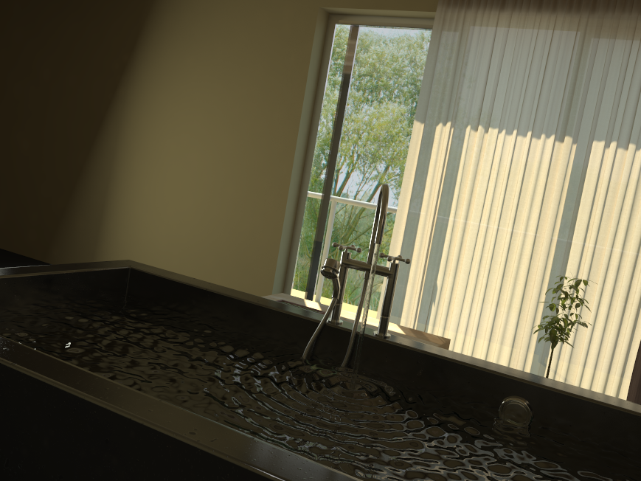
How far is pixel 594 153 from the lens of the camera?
3.70 metres

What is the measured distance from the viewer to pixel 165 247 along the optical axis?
16.9 feet

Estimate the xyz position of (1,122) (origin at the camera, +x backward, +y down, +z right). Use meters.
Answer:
(-6.02, -1.09, -2.95)

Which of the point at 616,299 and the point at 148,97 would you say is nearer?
the point at 616,299

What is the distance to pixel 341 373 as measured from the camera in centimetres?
193

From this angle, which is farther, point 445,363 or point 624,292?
point 624,292

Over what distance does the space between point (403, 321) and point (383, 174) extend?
1017 millimetres

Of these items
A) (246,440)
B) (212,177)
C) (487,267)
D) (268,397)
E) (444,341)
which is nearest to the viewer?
(246,440)

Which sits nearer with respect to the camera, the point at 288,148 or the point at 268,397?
the point at 268,397

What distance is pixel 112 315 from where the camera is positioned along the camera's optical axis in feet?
6.97

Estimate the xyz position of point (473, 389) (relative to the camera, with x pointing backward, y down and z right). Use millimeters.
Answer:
(-1834, 415, 429)

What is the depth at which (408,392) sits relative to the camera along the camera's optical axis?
186 centimetres

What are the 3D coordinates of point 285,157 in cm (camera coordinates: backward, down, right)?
(-465, -59, -25)

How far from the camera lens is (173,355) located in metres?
1.83

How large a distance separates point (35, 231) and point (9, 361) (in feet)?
16.3

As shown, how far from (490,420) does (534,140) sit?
2.47 m

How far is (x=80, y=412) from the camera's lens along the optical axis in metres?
1.18

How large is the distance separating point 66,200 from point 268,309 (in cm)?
410

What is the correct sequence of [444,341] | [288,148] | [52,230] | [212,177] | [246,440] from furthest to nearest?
[52,230], [212,177], [288,148], [444,341], [246,440]

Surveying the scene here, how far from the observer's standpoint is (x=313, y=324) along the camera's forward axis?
2061mm

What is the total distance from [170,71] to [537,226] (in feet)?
9.91

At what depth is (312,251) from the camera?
15.6ft

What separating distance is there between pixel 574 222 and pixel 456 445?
254 cm
